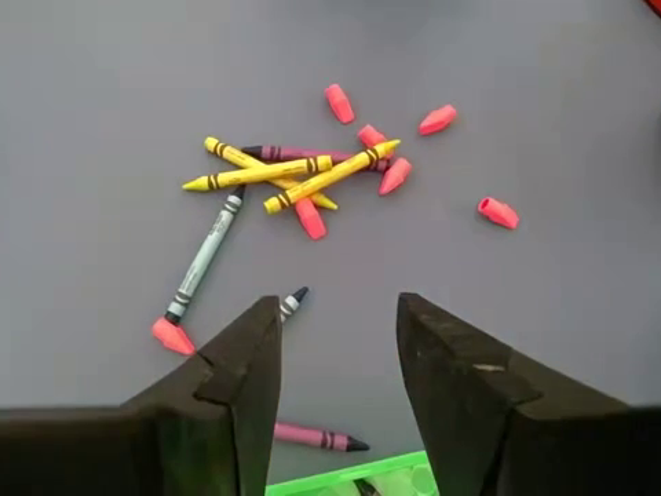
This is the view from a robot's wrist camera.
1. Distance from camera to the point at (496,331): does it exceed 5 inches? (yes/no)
Yes
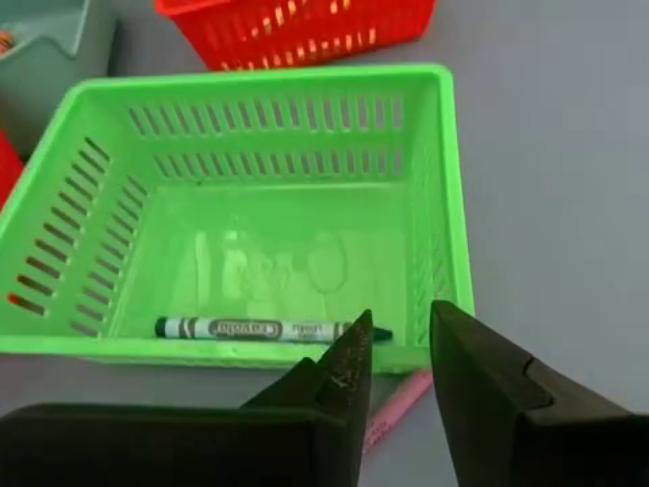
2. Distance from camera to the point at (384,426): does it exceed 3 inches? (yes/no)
Yes
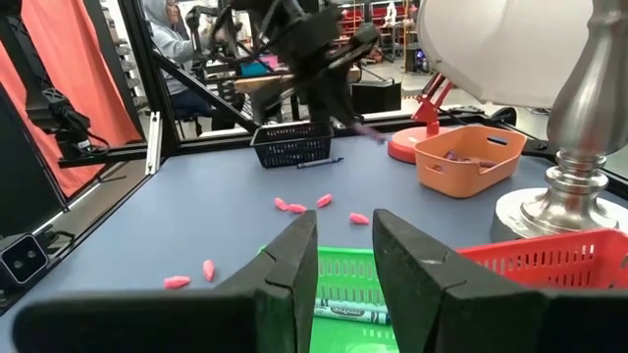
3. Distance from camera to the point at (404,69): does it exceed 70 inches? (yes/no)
Yes
